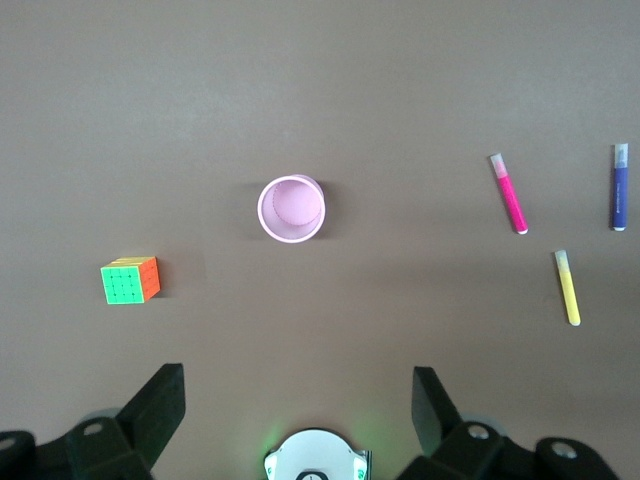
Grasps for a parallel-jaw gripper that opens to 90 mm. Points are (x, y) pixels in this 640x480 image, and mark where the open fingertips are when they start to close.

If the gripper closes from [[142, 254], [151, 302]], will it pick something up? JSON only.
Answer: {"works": true}

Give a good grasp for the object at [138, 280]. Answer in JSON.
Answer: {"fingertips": [[111, 259], [150, 302]]}

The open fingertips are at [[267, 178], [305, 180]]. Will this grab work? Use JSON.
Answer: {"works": false, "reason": "finger_hits_object"}

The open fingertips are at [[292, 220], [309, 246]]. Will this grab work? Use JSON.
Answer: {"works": true}

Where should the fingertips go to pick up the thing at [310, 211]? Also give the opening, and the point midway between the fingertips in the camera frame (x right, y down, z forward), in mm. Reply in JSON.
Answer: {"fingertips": [[261, 186], [326, 189]], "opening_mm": 90, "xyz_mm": [-40, -77, 533]}

